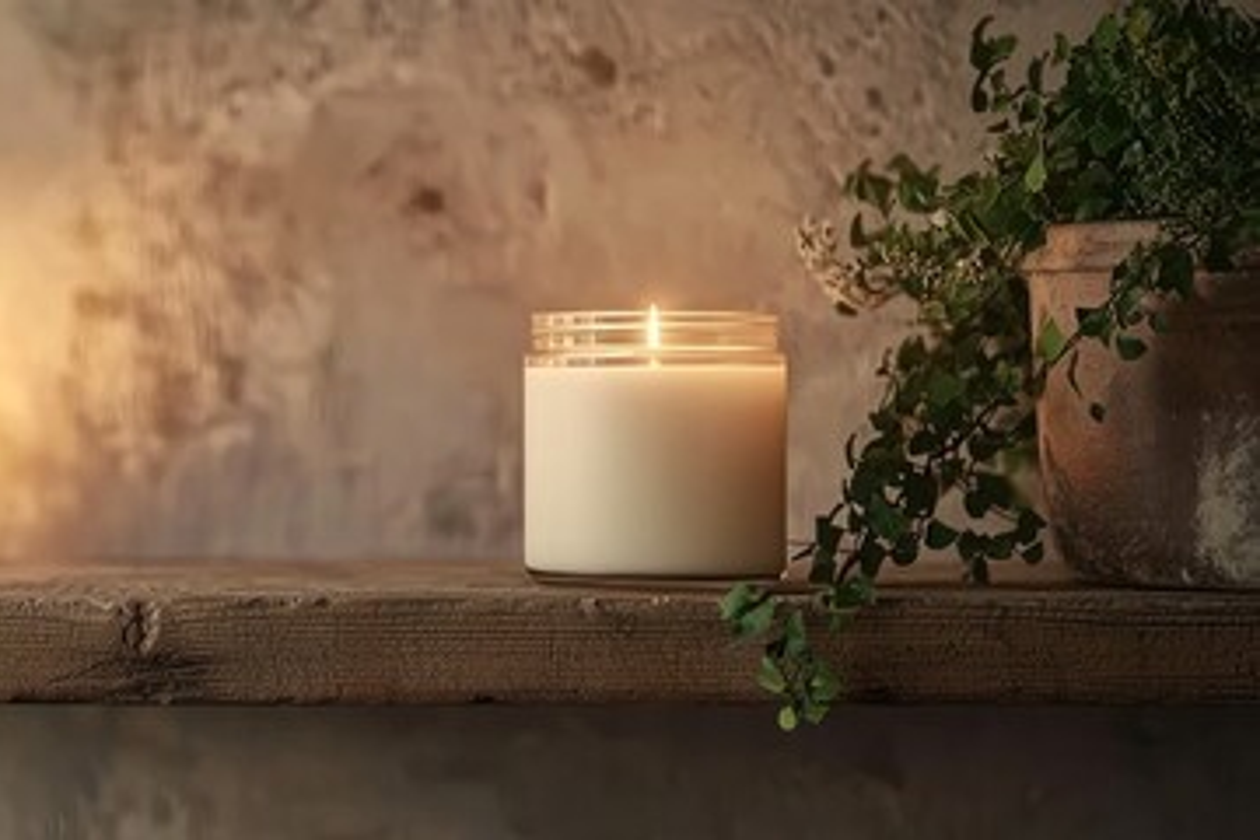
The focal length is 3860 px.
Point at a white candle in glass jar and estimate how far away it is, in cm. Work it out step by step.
Location: (656, 446)
Opposite edges: (628, 313), (684, 575)
Size in pixels = √((684 - 628)² + (575 - 313)²) = 268 px
Real size ≈ 8.9 cm
Depth = focal length · real size / size in pixels = 3860 · 8.9 / 268 = 128.2 cm
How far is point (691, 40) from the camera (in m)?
1.437
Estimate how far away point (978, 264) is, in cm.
128.2
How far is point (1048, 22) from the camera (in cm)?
142.2
